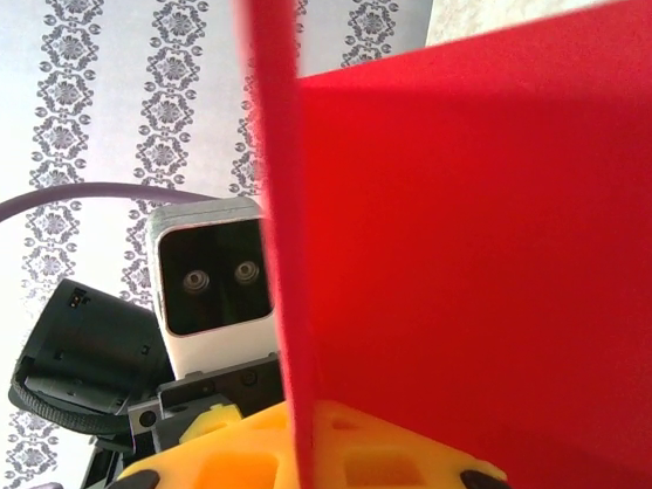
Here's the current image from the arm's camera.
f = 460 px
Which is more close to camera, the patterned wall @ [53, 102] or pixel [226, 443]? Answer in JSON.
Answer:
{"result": "pixel [226, 443]"}
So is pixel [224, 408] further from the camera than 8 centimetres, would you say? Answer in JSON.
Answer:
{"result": true}
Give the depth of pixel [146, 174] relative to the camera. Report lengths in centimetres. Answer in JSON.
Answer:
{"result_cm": 59.0}
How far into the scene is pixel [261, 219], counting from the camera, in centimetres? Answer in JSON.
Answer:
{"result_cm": 15.1}
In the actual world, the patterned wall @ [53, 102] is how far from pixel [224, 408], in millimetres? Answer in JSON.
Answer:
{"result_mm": 554}
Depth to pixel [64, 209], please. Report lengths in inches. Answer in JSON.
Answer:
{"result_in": 22.8}
